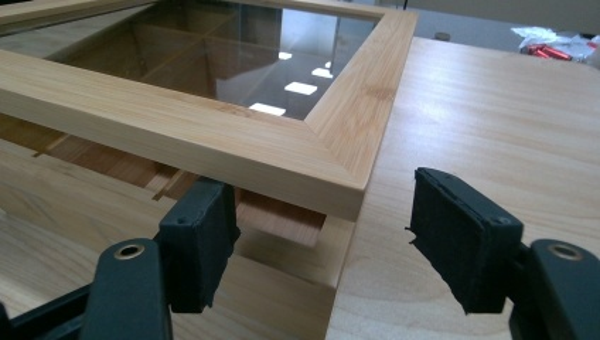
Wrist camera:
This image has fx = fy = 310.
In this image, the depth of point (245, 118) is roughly 8.4 cm.
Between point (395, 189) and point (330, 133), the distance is 15.8 cm.
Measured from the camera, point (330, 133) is 8.3 cm away.
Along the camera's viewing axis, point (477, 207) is 7.3 cm out.
